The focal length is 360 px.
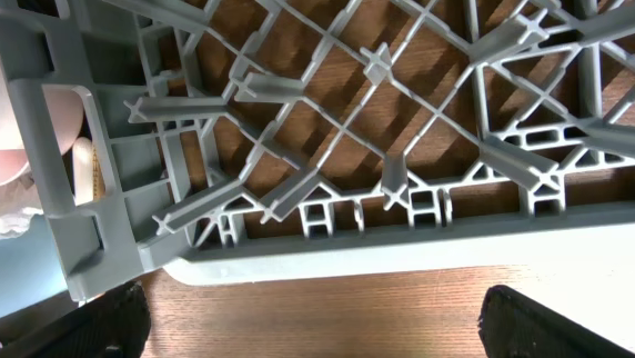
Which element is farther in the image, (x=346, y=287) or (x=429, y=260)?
(x=346, y=287)

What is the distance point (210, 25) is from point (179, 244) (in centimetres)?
13.7

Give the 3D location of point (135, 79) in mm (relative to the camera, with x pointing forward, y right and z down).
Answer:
(224, -114, -63)

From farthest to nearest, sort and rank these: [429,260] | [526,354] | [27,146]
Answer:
[429,260], [27,146], [526,354]

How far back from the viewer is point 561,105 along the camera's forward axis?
0.630 ft

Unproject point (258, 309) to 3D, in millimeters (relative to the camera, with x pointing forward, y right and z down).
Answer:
(281, -46, 101)

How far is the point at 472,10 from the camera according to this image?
19.2cm

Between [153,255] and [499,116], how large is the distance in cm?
20.7

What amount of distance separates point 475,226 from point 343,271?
8.3cm

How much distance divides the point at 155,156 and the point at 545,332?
0.217m

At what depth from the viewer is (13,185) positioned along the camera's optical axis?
238mm

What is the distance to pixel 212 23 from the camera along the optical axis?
22.6 centimetres

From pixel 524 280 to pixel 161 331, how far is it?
282 mm

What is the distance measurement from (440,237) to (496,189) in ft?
0.159

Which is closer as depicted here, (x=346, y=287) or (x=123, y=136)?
(x=123, y=136)

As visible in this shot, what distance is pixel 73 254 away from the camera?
0.153 m

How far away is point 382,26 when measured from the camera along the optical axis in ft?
0.710

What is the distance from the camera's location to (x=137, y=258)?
0.589ft

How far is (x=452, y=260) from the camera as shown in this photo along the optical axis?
206 mm

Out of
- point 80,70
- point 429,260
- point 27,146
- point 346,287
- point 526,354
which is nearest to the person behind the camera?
point 526,354

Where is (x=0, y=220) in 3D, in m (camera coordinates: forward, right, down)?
(0.236, -0.210, 0.028)

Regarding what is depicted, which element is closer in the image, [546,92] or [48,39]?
[48,39]

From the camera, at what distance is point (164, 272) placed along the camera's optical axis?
0.292 meters
